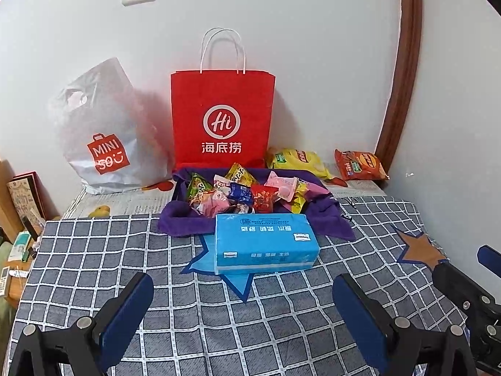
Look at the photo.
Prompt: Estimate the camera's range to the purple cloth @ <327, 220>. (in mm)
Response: 408 millimeters

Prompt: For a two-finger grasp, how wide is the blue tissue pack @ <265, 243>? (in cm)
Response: 9.4 centimeters

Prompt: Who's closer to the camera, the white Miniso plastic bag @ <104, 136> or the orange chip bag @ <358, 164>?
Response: the white Miniso plastic bag

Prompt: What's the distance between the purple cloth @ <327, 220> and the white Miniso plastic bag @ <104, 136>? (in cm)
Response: 49.6 centimeters

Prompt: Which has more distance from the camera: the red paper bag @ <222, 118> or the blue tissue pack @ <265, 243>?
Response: the red paper bag

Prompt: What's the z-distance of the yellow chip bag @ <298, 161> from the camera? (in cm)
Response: 60.3 centimeters

